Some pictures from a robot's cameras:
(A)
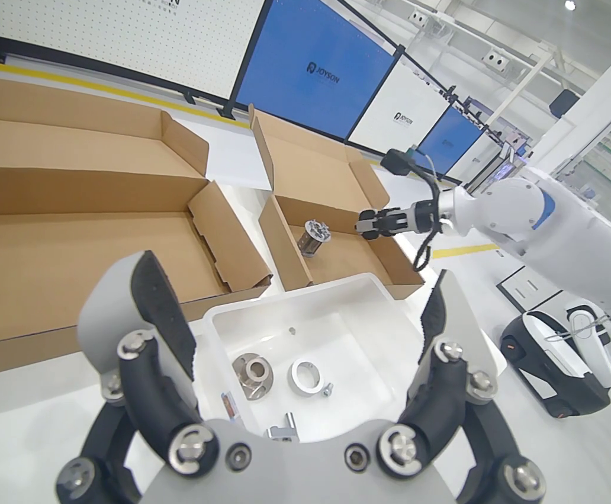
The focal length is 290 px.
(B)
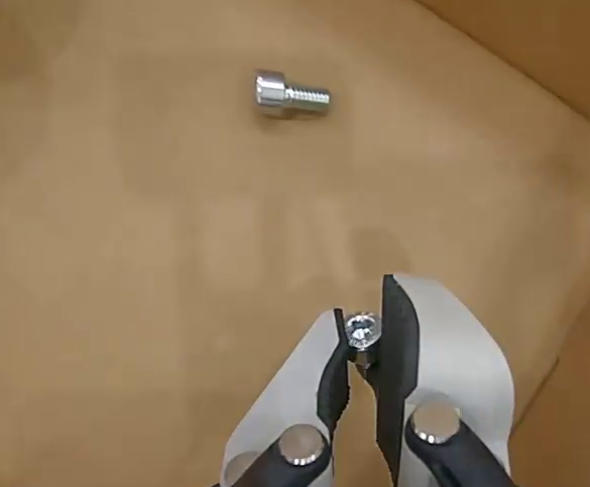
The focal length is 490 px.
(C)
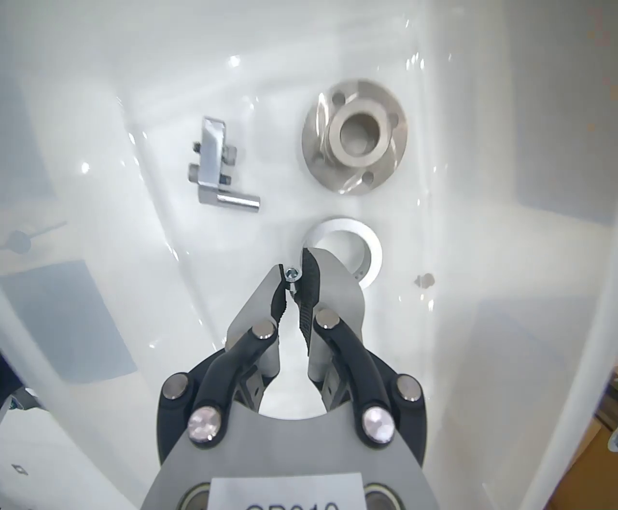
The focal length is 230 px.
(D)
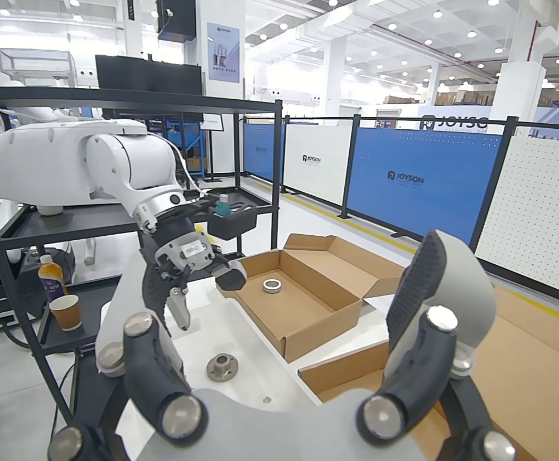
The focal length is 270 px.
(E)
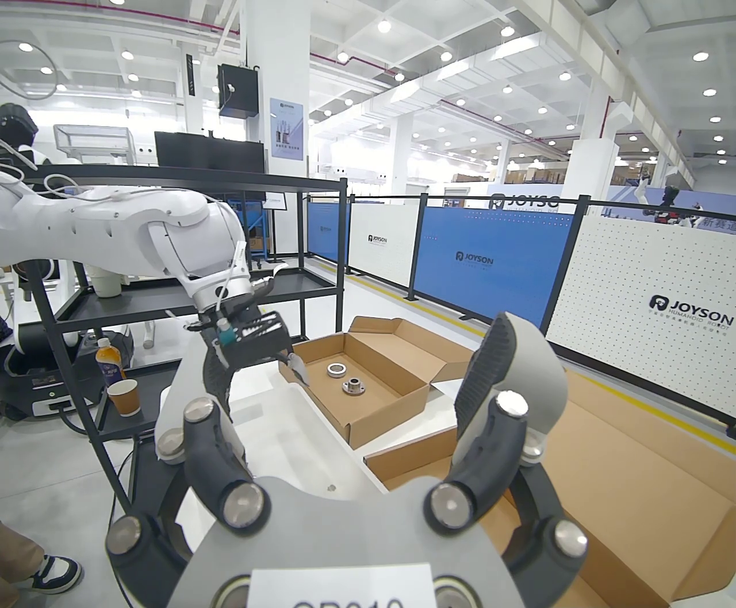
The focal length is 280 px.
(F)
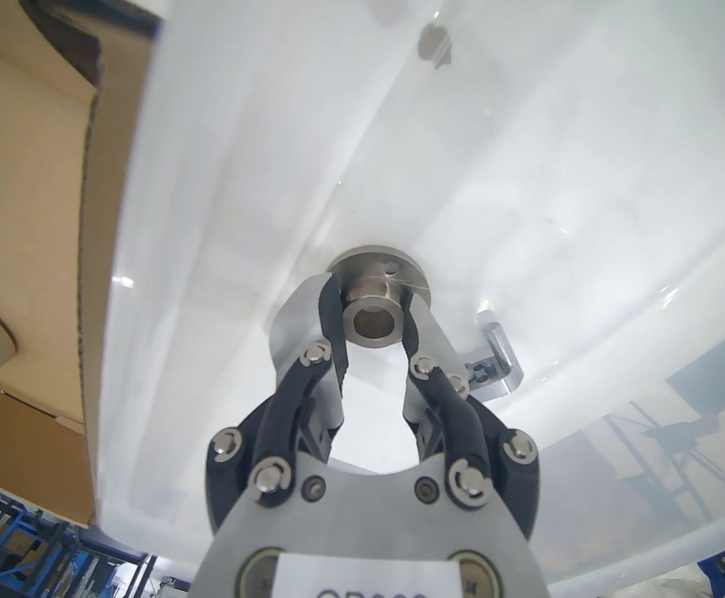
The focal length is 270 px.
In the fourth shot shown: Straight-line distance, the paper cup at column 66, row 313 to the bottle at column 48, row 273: 169 mm.
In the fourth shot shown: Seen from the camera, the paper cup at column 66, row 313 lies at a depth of 779 mm.
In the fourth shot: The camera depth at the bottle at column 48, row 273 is 850 mm.
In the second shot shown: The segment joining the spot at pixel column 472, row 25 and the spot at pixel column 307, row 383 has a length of 115 mm.
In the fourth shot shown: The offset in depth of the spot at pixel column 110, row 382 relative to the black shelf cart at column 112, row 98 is -567 mm.
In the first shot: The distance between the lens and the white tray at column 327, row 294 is 418 mm.
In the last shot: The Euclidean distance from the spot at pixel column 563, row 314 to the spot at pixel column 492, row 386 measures 55 mm.
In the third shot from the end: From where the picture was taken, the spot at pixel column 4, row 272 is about 650 mm away.
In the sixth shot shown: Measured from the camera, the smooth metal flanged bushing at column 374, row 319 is 130 mm away.
